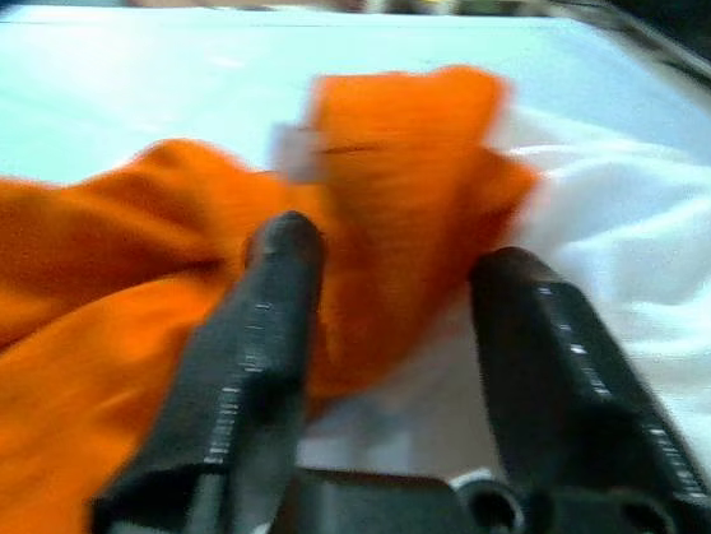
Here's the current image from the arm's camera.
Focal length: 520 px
**I want to know how far pixel [142, 173] is from the camera.**
13.0cm

**Which of these is closer to the viewer: pixel [258, 64] or pixel [308, 21]?**
pixel [258, 64]

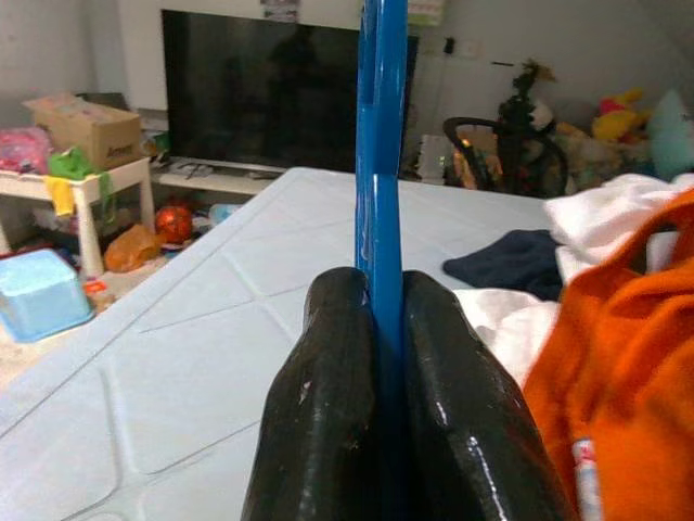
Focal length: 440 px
**I want to know how far pixel [663, 468] is from the camera.**
13.7cm

**Which of these is closer to the viewer: pixel [548, 390] or pixel [468, 360]?**
pixel [468, 360]

